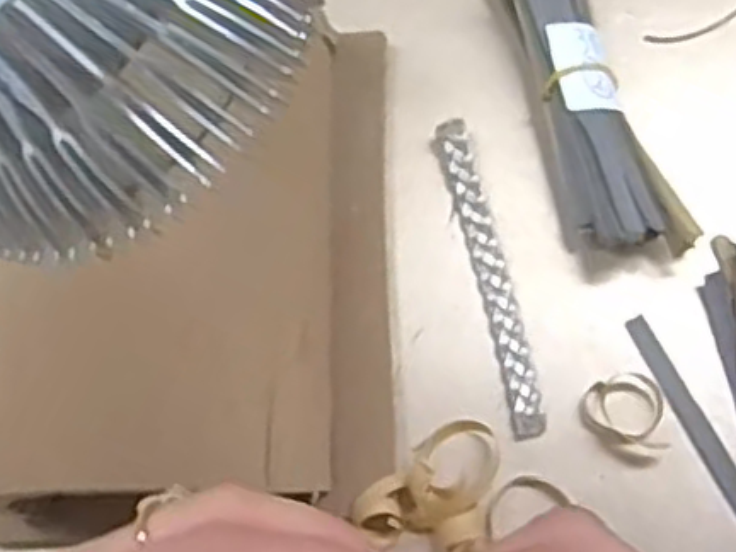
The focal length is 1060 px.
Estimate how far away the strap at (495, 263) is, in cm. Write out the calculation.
Edges: (445, 121), (535, 439)
True size: about 13.8 cm
Size in pixels = sqrt((535 - 445)^2 + (439 - 121)^2) = 330 px
Depth = focal length * true size / size in pixels = 1060 * 13.8 / 330 = 44.3 cm
